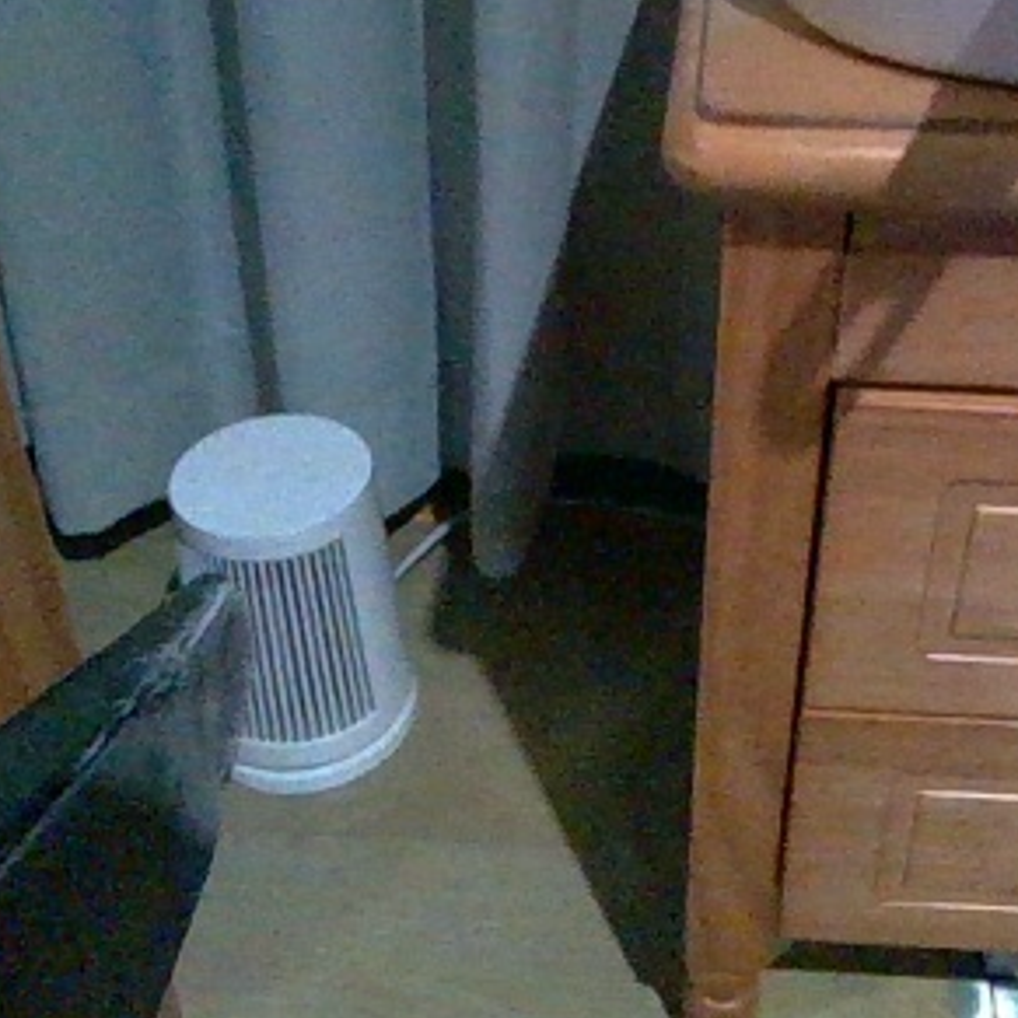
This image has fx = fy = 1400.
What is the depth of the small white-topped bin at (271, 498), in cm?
81.5
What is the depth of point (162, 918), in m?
0.086
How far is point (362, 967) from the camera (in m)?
0.709
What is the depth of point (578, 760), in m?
0.830
